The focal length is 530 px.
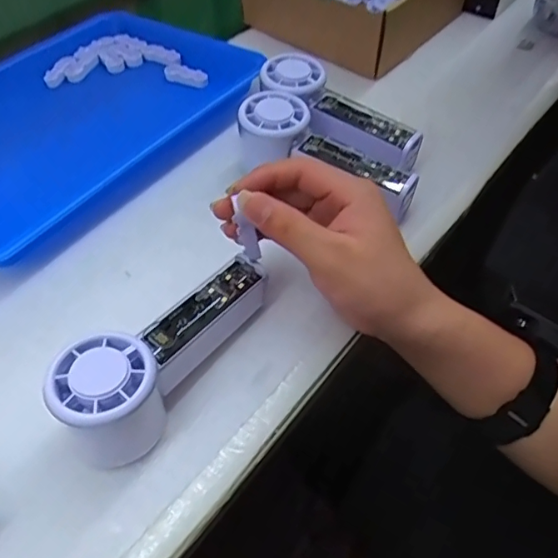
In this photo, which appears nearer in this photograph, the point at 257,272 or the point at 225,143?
the point at 257,272

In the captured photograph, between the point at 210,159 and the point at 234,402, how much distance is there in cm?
20.3

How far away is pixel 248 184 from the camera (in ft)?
1.062

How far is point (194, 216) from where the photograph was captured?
0.416m

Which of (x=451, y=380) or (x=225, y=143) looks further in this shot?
(x=225, y=143)

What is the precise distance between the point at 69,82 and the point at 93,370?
0.411m

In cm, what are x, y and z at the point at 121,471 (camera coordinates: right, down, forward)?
(-9.2, 11.2, 30.8)

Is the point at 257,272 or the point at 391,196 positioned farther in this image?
the point at 391,196

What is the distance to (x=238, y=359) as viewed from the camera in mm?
351

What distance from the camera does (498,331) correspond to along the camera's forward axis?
13.98 inches

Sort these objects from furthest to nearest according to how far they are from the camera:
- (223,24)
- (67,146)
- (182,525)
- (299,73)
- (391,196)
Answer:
(223,24) → (67,146) → (299,73) → (391,196) → (182,525)

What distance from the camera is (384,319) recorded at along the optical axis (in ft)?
1.078

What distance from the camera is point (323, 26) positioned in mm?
572

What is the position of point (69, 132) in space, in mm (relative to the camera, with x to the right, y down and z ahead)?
(-226, -158, 572)

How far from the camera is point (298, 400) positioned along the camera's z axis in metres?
0.338

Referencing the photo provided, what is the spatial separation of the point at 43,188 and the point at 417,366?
38.5cm

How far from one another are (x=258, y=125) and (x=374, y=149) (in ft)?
0.334

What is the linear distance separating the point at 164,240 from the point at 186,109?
0.191 metres

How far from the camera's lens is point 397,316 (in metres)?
0.325

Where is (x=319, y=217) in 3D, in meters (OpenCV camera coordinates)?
(0.026, -0.040, 0.345)

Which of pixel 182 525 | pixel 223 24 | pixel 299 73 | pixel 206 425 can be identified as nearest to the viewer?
pixel 182 525

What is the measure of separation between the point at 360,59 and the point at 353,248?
1.129ft

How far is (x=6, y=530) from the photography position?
0.289 meters
